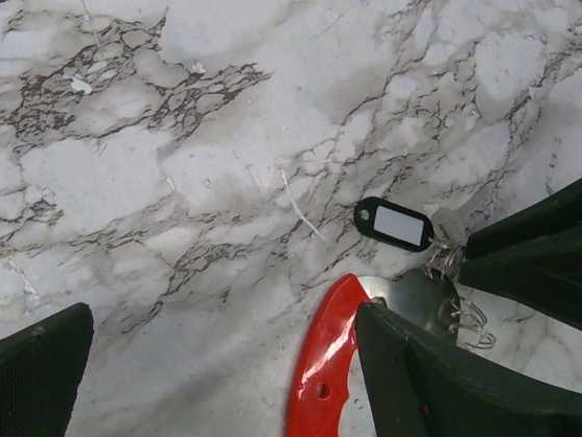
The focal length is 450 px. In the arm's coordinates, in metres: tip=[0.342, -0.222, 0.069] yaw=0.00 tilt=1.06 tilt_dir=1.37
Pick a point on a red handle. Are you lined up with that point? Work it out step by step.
Red handle: pixel (320, 392)
Where the gripper would land if lowered vertically: (185, 316)
Offset right in the picture ≈ 0.065 m
Offset up in the picture ≈ -0.035 m
Picture right, in the arm's axes = (cos(yaw), sin(yaw)) = (cos(0.00), sin(0.00)) = (1.000, 0.000)
Picture up, in the arm's axes = (-sin(yaw), cos(yaw)) = (0.000, 1.000)
Move = offset right * picture right + offset up * picture up = 0.065 * (1.000, 0.000) + (-0.035) * (0.000, 1.000) = (0.065, -0.035) m
Target = tip + move = (0.342, -0.222) + (0.065, -0.035) = (0.407, -0.257) m
Length of the move = sqrt(0.065^2 + (-0.035)^2) = 0.074 m
Lined up (within 0.02 m)? 0.074 >= 0.02, so no
